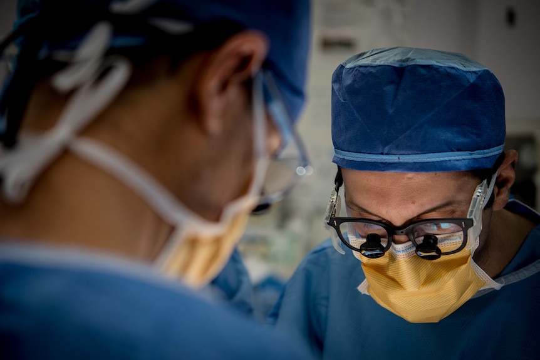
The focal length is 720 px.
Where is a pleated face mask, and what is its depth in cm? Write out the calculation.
Pixel: (420, 261)
Opposite edges: (337, 248), (500, 285)
Size in the image = √((500 − 337)² + (285 − 248)²) = 167 px
Real size ≈ 16.1 cm
Depth = focal length × real size ÷ size in the image = 720 × 16.1 ÷ 167 = 69.4 cm
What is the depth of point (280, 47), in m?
0.527
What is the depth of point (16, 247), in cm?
44.9
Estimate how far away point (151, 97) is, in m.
0.479
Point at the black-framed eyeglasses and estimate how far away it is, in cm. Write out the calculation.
Pixel: (416, 231)
Opposite edges: (328, 228), (478, 228)
Size in the image = 478 − 328 = 150 px
Real size ≈ 14.5 cm
Depth = focal length × real size ÷ size in the image = 720 × 14.5 ÷ 150 = 69.6 cm
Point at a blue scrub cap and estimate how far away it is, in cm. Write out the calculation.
Pixel: (416, 113)
Opposite edges: (332, 108), (503, 118)
Size in the image = √((503 − 332)² + (118 − 108)²) = 171 px
Real size ≈ 16.2 cm
Depth = focal length × real size ÷ size in the image = 720 × 16.2 ÷ 171 = 68.2 cm
